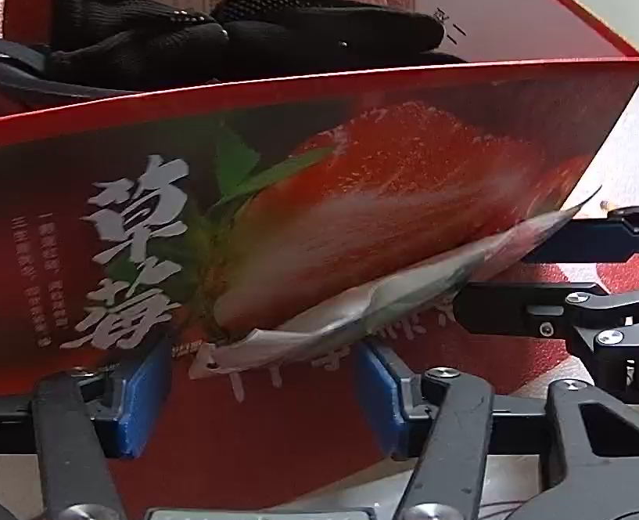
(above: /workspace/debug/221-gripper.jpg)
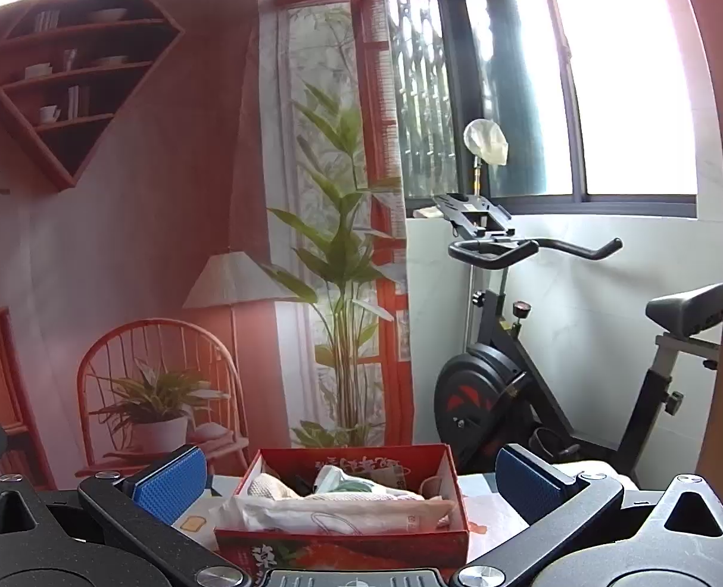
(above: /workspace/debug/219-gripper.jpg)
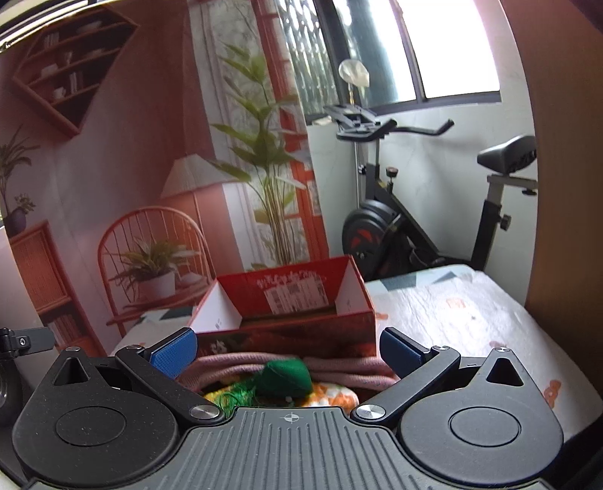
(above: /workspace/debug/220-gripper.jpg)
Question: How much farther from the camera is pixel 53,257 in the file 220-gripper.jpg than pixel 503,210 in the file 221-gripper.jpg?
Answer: 46.8 centimeters.

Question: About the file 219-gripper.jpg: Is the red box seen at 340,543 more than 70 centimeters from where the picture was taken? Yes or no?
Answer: No.

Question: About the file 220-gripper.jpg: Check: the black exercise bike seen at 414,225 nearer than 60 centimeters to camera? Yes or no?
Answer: No.

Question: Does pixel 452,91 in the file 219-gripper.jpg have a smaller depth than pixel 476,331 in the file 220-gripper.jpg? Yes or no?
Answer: No.

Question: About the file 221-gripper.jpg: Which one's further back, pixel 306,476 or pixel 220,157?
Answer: Pixel 306,476.

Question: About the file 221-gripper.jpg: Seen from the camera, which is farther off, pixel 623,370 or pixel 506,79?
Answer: Pixel 506,79.

